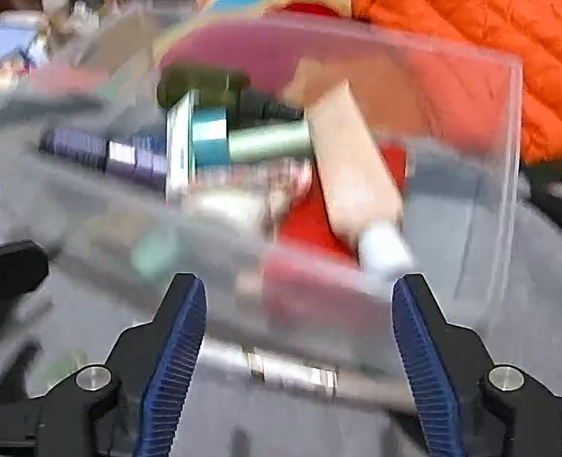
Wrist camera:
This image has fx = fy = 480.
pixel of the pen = (297, 372)
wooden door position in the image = Not in the image.
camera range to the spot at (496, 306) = 131 millimetres.
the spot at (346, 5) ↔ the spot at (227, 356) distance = 541 millimetres.
